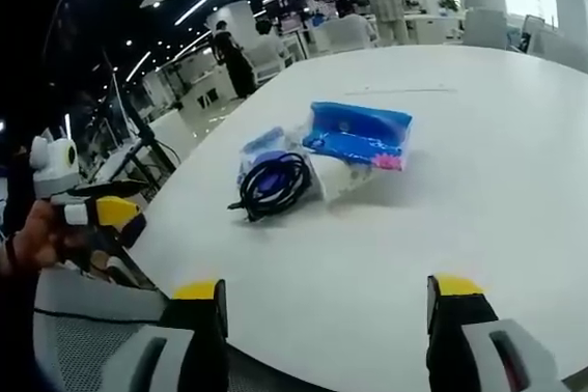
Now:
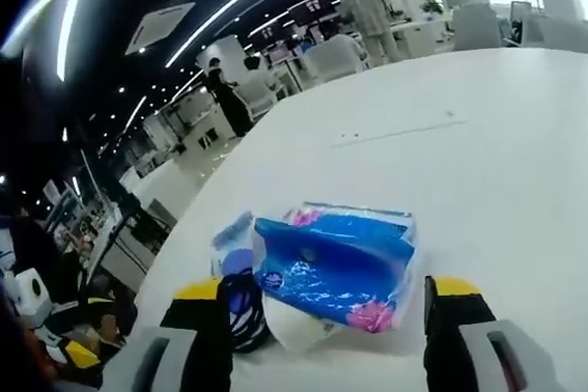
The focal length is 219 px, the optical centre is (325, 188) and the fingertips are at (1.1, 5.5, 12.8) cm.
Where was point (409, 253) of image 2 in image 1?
[408, 120]
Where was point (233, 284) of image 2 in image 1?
[267, 169]
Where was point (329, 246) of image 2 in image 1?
[359, 119]
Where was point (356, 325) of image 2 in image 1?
[377, 165]
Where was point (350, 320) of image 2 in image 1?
[372, 162]
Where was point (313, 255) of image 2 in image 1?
[348, 127]
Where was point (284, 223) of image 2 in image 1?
[333, 106]
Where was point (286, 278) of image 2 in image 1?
[328, 140]
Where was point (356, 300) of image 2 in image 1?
[375, 149]
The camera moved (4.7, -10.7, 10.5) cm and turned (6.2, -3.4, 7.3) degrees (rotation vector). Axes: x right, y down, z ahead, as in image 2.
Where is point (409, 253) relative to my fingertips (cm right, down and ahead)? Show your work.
Match in image 1: (408, 120)
Lens distortion: too large to triangulate
Depth by eye ≈ 13.4 cm
Right of the camera ≈ 5.6 cm
Down from the camera ≈ 4.4 cm
From the fingertips = (right, down, depth) − fingertips = (5.6, 4.4, 13.4) − (1.1, 5.5, 12.8) = (4.5, -1.1, 0.6) cm
Is that point where the fingertips would close? maybe
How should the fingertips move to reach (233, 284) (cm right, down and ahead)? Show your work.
Match in image 1: (267, 169)
Lens distortion: too large to triangulate
Depth by eye ≈ 24.4 cm
Right of the camera ≈ -11.7 cm
Down from the camera ≈ 12.4 cm
From the fingertips = (right, down, depth) − fingertips = (-11.7, 12.4, 24.4) − (1.1, 5.5, 12.8) = (-12.8, 6.9, 11.6) cm
Is that point where the fingertips would close? no
